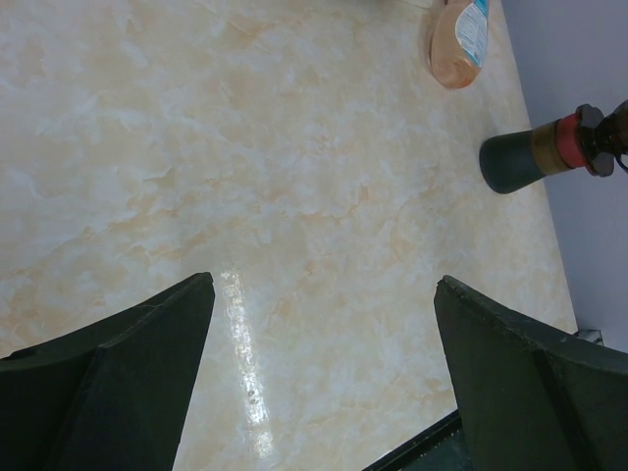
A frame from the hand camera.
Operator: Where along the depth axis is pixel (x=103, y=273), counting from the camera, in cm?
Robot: 28.0 cm.
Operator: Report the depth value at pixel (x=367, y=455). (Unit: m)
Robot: 0.383 m.
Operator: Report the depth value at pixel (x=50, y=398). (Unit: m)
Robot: 0.062 m.
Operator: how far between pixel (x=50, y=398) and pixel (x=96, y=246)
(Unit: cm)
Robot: 24.9 cm.
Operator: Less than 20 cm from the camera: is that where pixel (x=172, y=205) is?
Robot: No.
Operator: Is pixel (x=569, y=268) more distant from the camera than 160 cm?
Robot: No.
